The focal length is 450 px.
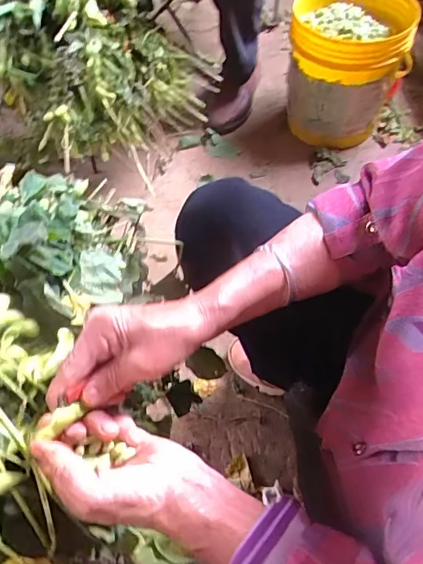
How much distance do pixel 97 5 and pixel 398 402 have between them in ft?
2.46

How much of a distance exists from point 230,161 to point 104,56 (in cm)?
37.6

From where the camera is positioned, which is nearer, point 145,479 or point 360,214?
point 145,479

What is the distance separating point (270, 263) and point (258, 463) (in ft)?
1.43

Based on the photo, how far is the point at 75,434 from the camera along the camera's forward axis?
0.32m

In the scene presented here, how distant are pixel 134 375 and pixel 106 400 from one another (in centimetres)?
3.1

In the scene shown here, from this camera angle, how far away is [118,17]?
0.77 meters

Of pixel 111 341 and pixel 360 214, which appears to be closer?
pixel 111 341

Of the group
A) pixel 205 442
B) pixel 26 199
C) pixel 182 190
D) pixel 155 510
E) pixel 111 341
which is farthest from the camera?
pixel 182 190

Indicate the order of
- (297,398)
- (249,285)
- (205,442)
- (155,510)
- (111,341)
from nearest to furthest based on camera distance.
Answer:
(155,510) < (111,341) < (249,285) < (297,398) < (205,442)

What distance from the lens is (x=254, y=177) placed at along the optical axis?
102.5 cm

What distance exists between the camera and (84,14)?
0.74m

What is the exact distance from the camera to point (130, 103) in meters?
0.82

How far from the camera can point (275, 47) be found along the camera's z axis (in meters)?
1.28

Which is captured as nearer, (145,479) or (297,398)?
(145,479)

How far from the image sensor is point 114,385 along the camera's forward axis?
0.33m

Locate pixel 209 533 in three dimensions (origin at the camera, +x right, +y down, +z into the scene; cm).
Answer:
(-0.1, 16.3, 28.4)

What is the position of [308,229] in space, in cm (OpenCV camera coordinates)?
(8.3, -4.5, 39.0)

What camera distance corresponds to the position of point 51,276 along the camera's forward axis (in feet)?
1.25

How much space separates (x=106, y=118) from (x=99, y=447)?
0.65 meters

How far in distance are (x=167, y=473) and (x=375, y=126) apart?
3.278ft

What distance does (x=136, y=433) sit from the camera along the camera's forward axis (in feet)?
1.08

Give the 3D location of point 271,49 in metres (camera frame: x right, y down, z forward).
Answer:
(0.166, -0.646, 1.277)
